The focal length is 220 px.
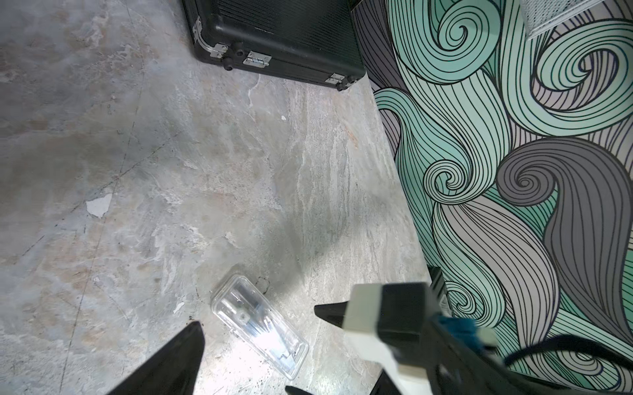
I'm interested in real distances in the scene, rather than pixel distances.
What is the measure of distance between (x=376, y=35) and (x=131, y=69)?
1.848 ft

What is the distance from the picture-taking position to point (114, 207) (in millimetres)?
205

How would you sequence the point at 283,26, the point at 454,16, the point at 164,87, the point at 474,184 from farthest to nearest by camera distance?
1. the point at 474,184
2. the point at 454,16
3. the point at 283,26
4. the point at 164,87

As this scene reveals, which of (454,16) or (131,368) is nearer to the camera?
(131,368)

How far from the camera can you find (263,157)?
31.9 cm

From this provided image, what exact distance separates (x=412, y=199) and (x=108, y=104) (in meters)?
0.662

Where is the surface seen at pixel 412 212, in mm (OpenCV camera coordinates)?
(301, 31, 663)

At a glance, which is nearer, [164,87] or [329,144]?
[164,87]

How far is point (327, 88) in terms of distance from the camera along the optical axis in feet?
1.458

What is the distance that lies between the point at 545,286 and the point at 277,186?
2.130 ft

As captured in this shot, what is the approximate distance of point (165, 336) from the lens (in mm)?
213

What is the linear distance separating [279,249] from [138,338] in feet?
0.543

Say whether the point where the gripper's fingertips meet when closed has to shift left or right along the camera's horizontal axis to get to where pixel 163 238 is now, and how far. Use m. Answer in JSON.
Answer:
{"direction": "left", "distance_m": 0.151}

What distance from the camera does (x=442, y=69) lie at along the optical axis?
1.667ft

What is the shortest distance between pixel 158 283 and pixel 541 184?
682mm

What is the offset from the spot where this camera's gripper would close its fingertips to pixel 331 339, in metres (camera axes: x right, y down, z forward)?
(0.030, 0.150, 0.248)

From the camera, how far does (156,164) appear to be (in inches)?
9.12

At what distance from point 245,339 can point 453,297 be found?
0.653m

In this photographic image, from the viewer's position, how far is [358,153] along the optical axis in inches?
18.88

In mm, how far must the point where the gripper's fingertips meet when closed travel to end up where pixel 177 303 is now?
192

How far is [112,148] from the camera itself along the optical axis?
21.1 cm

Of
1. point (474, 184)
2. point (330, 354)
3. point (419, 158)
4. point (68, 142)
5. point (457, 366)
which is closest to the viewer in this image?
point (457, 366)

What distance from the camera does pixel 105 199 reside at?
0.660 feet

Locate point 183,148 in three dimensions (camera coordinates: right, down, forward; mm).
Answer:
(-146, -57, 251)

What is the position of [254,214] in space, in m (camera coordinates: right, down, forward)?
(-0.077, 0.015, 0.296)

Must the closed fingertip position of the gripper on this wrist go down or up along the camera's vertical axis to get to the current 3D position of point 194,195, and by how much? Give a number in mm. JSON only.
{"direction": "up", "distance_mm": 58}
